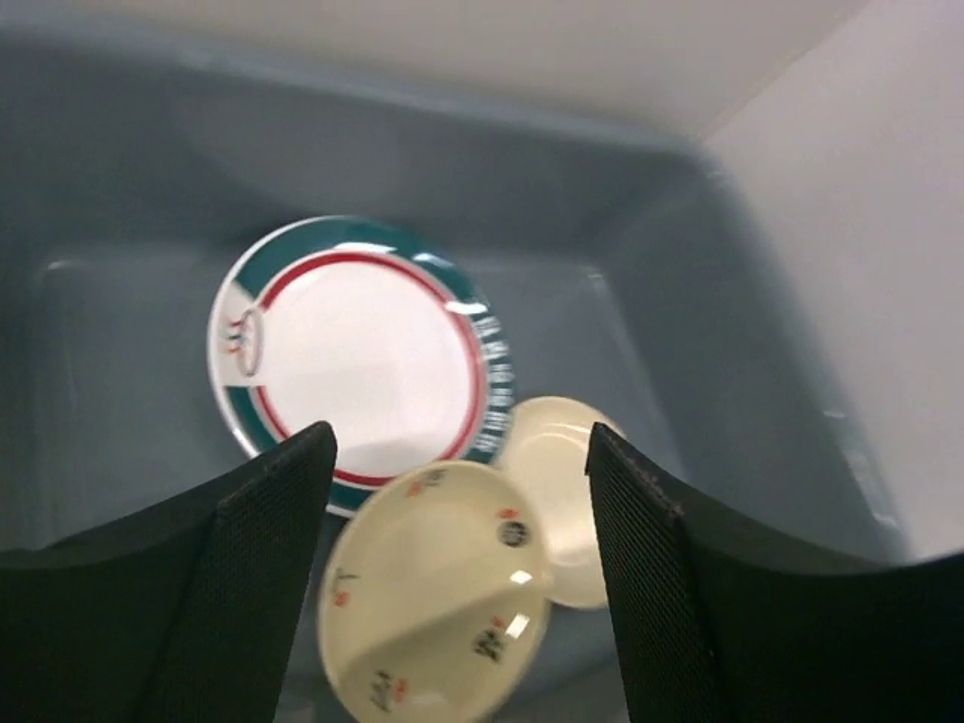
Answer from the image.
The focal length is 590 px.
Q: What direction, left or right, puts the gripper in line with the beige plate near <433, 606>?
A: It's left for the beige plate near <433, 606>.
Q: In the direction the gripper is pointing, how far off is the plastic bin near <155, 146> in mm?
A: Looks like 175 millimetres.
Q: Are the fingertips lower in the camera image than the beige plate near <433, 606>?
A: No.
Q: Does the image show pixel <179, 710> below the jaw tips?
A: Yes.
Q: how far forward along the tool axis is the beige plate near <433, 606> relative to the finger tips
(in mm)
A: 27 millimetres.
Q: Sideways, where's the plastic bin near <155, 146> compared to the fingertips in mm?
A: 151 millimetres left or so.
